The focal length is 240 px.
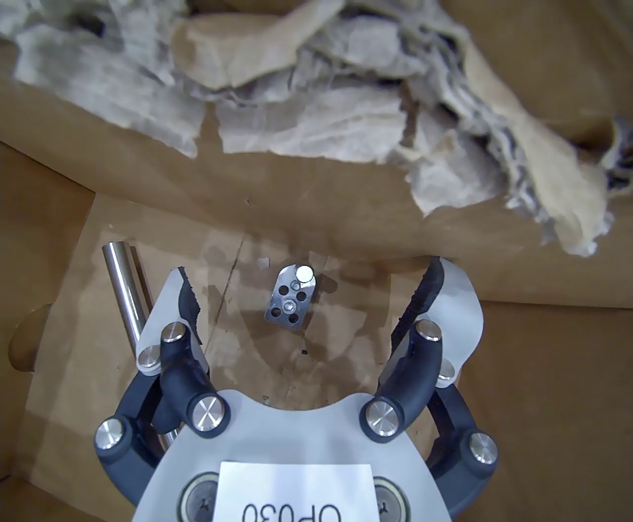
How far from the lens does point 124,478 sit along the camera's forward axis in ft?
0.213
